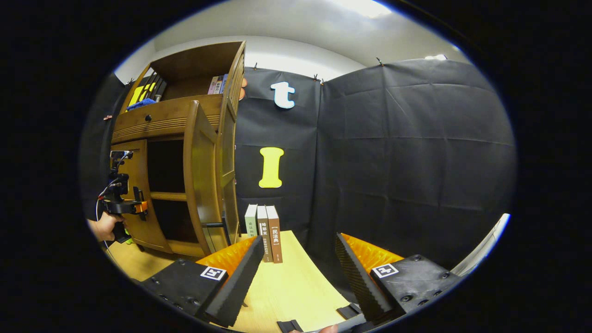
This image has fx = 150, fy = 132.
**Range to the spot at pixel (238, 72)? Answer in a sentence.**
The range from the camera to the spot at pixel (238, 72) is 0.515 m.

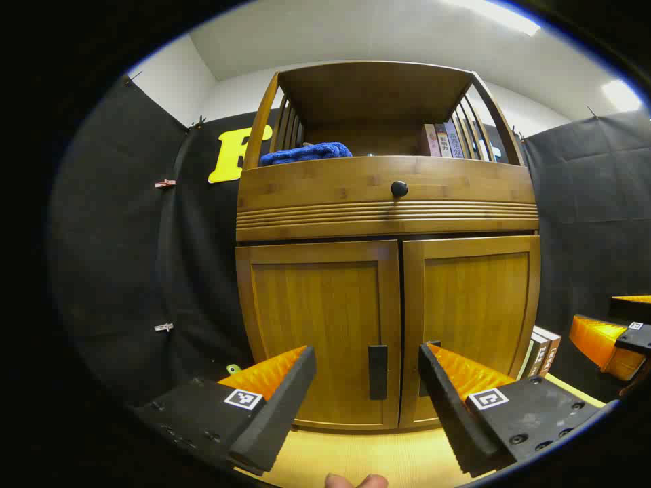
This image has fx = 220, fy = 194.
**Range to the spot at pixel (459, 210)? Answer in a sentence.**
The range from the camera to the spot at pixel (459, 210) is 0.290 m.

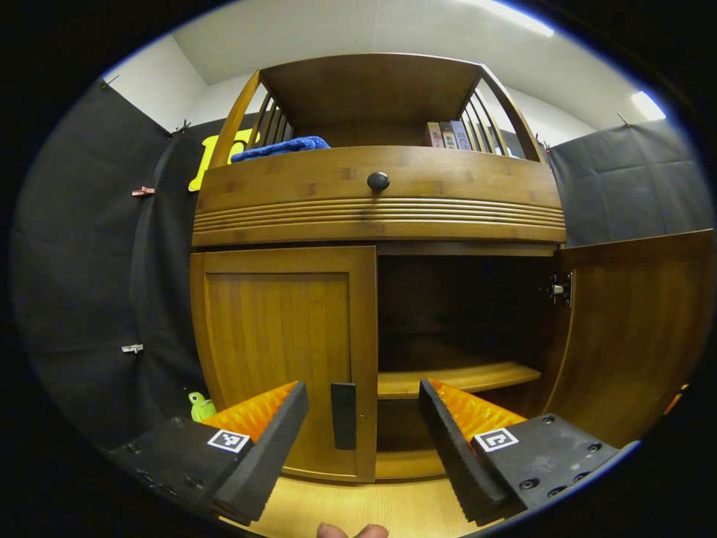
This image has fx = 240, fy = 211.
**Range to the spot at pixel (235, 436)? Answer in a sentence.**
The range from the camera to the spot at pixel (235, 436) is 0.064 m.

